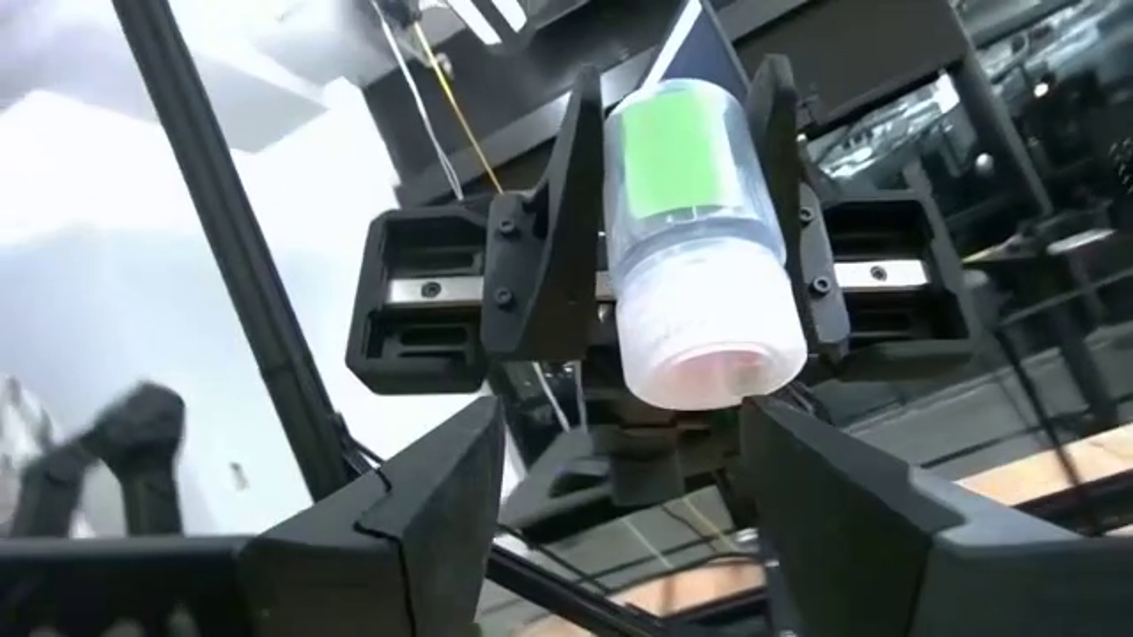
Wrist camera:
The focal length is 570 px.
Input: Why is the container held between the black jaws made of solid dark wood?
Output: It isn't wooden; it looks like clear and whitish plastic.
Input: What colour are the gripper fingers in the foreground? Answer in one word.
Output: Black
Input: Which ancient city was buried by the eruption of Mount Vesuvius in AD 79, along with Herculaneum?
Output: Pompeii
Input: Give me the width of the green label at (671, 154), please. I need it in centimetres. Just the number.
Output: 2.4
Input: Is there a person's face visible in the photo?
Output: No, there is no face in view.
